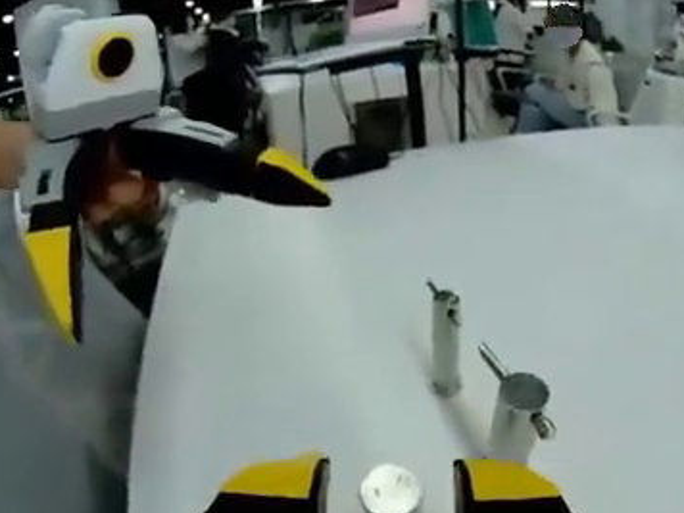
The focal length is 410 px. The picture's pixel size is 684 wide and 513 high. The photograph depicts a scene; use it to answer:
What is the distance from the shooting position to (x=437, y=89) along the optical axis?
1.959 m

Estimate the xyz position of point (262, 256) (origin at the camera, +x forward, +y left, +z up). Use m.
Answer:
(0.386, 0.076, 0.000)

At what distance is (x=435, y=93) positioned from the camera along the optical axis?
1970mm

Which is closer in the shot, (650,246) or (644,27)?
(650,246)

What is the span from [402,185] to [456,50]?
155.7 centimetres

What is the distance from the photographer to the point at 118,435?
24.6cm

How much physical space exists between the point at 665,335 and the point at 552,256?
0.124m

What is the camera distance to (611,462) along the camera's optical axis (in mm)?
148

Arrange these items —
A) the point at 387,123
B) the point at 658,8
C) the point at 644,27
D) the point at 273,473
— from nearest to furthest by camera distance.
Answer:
the point at 273,473 < the point at 387,123 < the point at 658,8 < the point at 644,27

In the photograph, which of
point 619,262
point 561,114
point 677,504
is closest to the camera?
point 677,504

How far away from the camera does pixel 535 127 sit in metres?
1.930

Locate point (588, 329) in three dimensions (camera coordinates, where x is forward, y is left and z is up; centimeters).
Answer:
(23.2, -16.3, -4.7)

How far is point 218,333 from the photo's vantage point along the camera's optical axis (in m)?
0.290

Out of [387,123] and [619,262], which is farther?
[387,123]

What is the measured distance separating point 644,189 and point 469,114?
1797 millimetres

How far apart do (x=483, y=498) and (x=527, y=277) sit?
0.250m

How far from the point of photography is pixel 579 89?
5.791 feet

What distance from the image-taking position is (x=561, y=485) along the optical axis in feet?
0.484

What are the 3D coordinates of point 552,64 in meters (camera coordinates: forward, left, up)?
(2.566, -1.559, 1.502)

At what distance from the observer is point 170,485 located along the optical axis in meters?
0.179

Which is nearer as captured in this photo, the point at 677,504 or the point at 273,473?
the point at 273,473

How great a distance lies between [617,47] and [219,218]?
4.962 metres

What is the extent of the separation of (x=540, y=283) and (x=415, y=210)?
0.172 m
